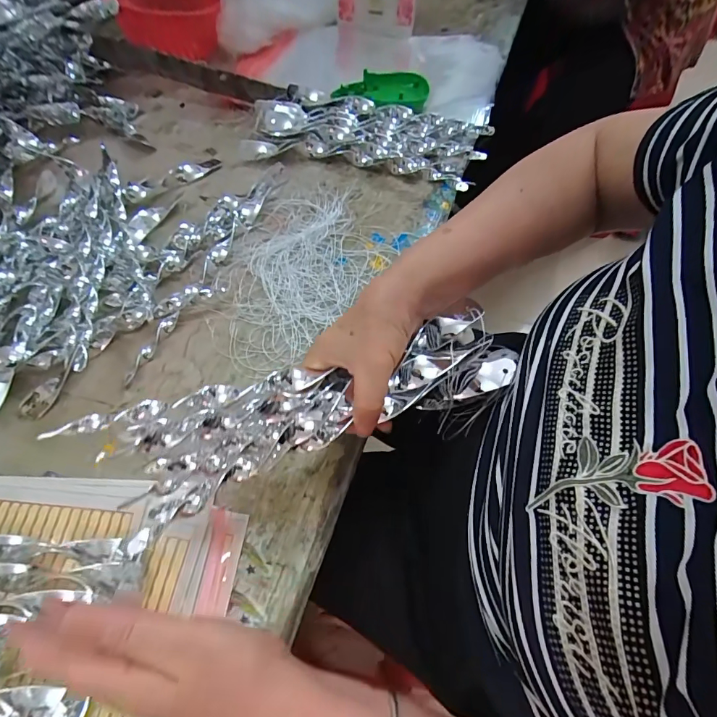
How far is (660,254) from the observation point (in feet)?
0.72

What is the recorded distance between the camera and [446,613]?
13.29 inches

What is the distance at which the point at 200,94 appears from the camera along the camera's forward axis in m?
0.62

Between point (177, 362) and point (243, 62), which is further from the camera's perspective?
point (243, 62)

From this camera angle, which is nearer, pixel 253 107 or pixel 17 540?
pixel 17 540

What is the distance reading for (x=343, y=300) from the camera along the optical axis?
0.46 m

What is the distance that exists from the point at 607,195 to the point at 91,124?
68.5cm

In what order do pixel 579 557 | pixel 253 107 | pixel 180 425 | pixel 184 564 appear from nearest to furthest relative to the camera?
pixel 579 557 < pixel 180 425 < pixel 184 564 < pixel 253 107

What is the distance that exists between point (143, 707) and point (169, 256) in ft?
1.34

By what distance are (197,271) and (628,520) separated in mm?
462

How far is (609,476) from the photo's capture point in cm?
19.8

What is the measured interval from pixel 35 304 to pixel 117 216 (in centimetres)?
12.7

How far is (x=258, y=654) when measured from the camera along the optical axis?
220mm

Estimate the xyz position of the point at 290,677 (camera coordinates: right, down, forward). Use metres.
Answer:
(-0.036, 0.170, 0.219)

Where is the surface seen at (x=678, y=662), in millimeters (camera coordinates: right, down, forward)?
(107, 102, 138)

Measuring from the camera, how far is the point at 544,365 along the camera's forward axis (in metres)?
0.26

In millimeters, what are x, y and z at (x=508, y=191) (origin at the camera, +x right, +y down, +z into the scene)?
(116, -129, 318)

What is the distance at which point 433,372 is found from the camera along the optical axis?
0.33 meters

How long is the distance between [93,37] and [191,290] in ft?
1.61

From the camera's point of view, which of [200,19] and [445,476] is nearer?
[445,476]

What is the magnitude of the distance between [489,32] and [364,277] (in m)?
0.60

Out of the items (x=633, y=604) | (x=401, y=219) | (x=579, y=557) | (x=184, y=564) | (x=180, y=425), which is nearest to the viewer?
(x=633, y=604)

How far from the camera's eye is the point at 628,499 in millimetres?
186
